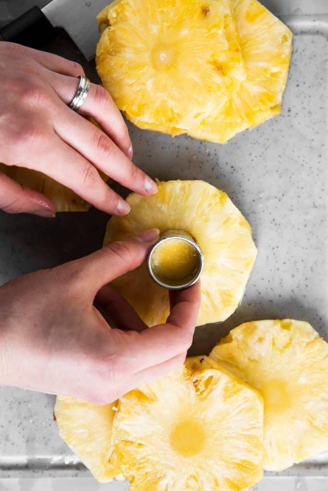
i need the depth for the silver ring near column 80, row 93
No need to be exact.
~437mm
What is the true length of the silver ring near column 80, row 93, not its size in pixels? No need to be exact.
~21mm
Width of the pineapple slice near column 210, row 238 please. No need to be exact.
~97mm
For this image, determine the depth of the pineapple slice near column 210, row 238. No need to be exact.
~482mm
